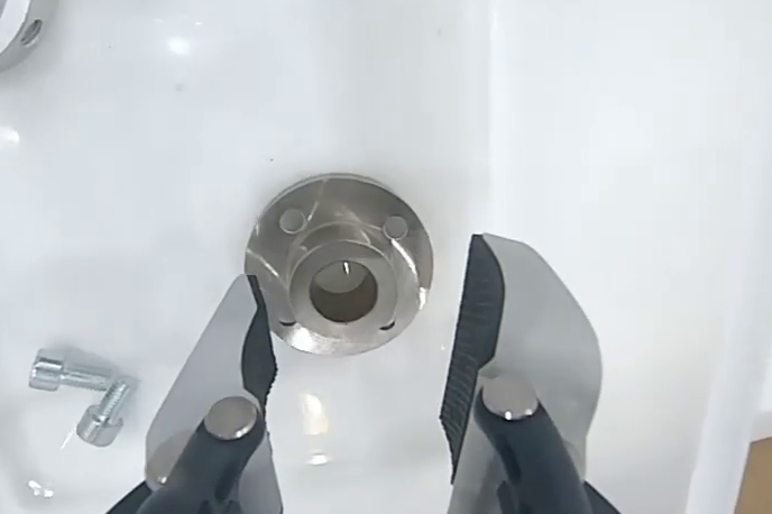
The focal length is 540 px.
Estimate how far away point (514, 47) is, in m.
0.15
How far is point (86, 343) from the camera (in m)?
0.17
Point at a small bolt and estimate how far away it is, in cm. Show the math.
Pixel: (100, 427)
Endpoints: (89, 442), (126, 377)
Span in the image = √((126 - 89)² + (442 - 377)²) = 75 px
True span ≈ 2.5 cm
Distance = focal length × true span / span in the image = 540 × 2.5 / 75 = 18.0 cm
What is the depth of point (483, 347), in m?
0.10
